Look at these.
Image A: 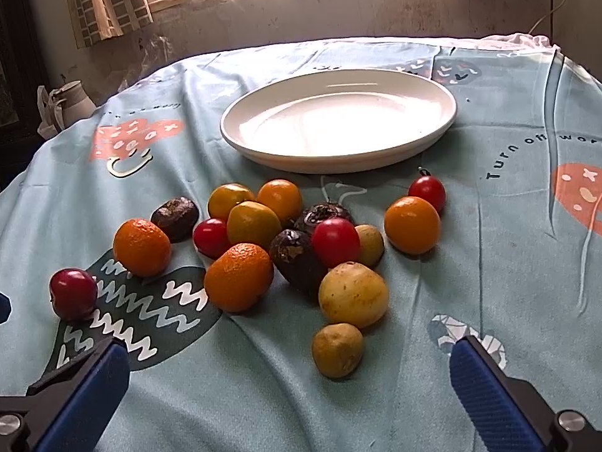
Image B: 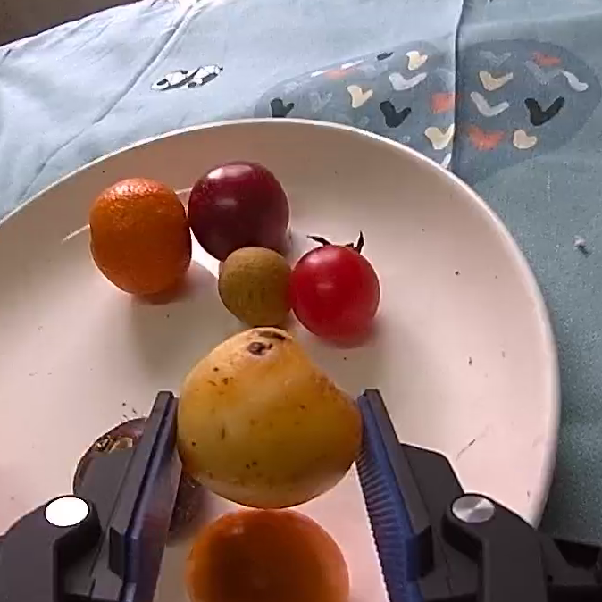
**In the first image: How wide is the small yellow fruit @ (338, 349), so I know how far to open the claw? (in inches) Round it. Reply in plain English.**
Side to side, the width of the small yellow fruit @ (338, 349) is about 1 in.

